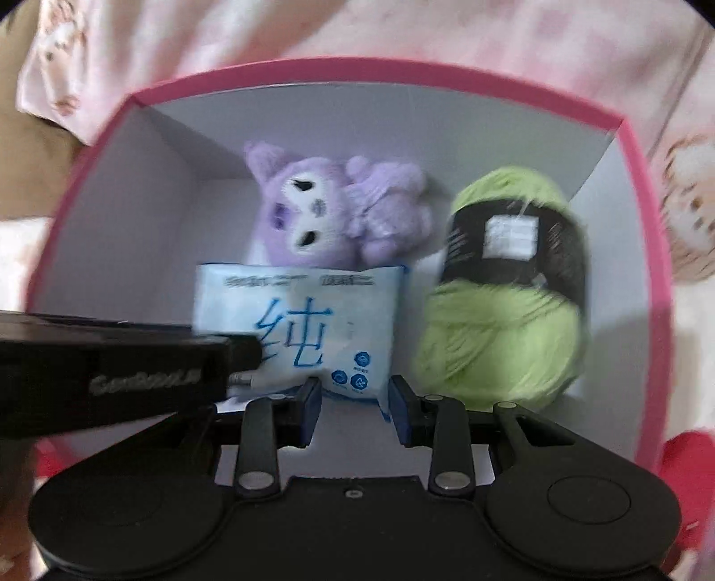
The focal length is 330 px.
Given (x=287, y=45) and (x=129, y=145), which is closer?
(x=287, y=45)

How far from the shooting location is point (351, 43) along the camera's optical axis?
13.7 centimetres

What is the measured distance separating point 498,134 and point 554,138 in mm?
29

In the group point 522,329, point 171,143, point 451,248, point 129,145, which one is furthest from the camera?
point 171,143

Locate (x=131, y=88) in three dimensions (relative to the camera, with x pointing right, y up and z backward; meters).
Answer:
(-0.156, 0.157, -0.155)

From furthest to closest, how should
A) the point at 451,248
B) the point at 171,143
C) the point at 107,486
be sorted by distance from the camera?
the point at 171,143, the point at 451,248, the point at 107,486

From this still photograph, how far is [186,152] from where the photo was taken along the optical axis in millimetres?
207

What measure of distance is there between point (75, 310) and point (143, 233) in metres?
0.07

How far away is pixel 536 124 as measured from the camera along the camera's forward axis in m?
0.12

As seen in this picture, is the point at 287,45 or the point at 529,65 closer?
the point at 529,65

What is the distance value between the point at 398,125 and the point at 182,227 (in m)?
0.17

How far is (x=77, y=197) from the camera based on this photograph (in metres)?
0.14

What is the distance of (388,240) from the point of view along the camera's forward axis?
0.18 metres

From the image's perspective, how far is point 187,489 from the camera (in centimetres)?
5.1

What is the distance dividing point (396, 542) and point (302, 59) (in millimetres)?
174

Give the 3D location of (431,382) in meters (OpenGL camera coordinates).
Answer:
(0.031, -0.028, -0.132)

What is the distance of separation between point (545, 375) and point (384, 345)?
0.222ft

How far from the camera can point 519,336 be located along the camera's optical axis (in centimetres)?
11.2

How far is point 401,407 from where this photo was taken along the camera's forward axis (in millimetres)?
105

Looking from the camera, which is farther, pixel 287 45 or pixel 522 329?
pixel 287 45

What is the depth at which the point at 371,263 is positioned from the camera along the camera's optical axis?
18.4 cm

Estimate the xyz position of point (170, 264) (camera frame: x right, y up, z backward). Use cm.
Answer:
(-13.6, 3.6, -22.2)

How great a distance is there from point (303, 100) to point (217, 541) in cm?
18.1
